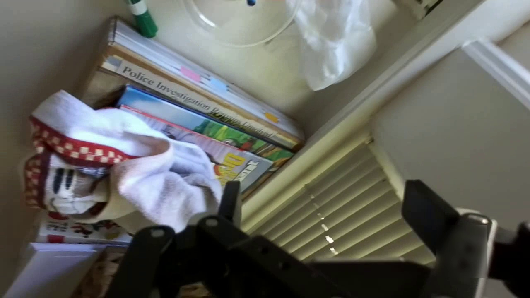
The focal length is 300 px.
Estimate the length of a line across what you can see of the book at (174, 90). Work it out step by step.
Real size ~ 29.1 cm
Edges: (99, 59), (302, 143)
Size in the image = sqrt((302 - 99)**2 + (143 - 59)**2) = 220 px
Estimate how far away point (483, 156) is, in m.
0.32
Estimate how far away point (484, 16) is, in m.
0.34
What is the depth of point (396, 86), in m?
0.40
